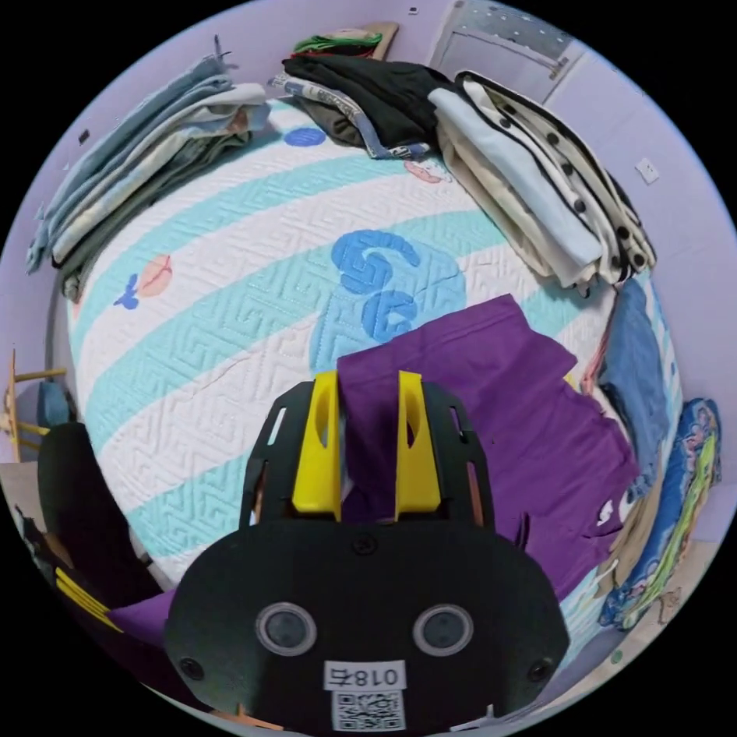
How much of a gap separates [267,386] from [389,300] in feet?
0.395

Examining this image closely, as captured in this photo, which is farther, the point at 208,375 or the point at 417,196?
the point at 417,196

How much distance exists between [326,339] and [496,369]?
152 mm

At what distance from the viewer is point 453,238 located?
0.203 metres

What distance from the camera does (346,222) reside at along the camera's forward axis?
184 millimetres

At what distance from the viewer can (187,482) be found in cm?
12.4

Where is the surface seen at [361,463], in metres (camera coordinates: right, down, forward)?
(-0.005, 0.067, 0.146)

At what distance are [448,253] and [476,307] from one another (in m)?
0.062

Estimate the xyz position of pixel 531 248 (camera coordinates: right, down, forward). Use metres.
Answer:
(0.211, -0.156, 0.212)

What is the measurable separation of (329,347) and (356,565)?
142 millimetres

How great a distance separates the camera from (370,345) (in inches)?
6.76

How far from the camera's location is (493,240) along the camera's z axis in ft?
0.705

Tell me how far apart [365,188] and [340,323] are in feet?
0.551

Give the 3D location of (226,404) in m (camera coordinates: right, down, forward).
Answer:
(-0.106, 0.026, 0.142)

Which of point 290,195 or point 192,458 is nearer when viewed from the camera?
point 192,458

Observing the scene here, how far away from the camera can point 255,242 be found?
0.165 metres

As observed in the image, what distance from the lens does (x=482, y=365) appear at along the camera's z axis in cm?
17.9

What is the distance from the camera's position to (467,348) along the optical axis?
0.591 ft

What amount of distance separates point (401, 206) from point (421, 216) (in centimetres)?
2.4

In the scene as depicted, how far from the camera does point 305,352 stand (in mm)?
159

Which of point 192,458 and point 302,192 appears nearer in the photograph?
point 192,458
